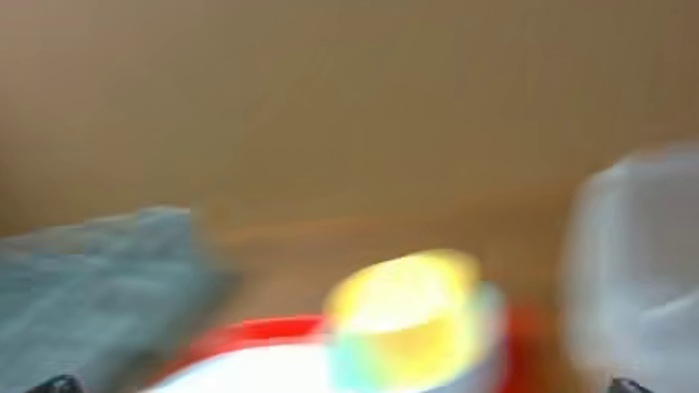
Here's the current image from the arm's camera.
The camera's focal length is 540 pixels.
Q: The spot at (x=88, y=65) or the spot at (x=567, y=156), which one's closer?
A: The spot at (x=567, y=156).
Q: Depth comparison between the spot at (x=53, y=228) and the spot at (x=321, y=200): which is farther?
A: The spot at (x=53, y=228).
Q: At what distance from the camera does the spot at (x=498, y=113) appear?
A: 59.7 cm.
